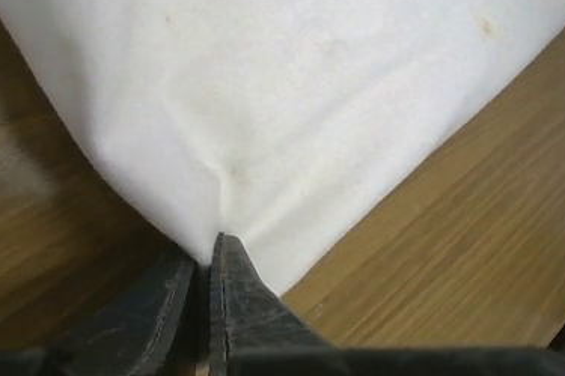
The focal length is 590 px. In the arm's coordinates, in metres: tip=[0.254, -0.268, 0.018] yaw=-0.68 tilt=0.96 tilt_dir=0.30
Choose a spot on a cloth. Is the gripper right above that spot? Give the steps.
Cloth: at (261, 5)
Where the gripper would land: (207, 244)
Offset right in the image ~ 0.019 m
Offset up in the image ~ 0.061 m
Image right, in the arm's axes = (cos(yaw), sin(yaw)) = (cos(-0.68), sin(-0.68)) = (0.778, -0.629)
Image up, in the arm's axes = (-sin(yaw), cos(yaw)) = (0.629, 0.778)
Move = offset right * image right + offset up * image up = 0.019 * (0.778, -0.629) + 0.061 * (0.629, 0.778) = (0.053, 0.036) m
Target = tip + move = (0.254, -0.268) + (0.053, 0.036) = (0.307, -0.232) m
Distance to move = sqrt(0.053**2 + 0.036**2) = 0.064 m
Lined up (within 0.02 m)? 0.064 >= 0.02, so no
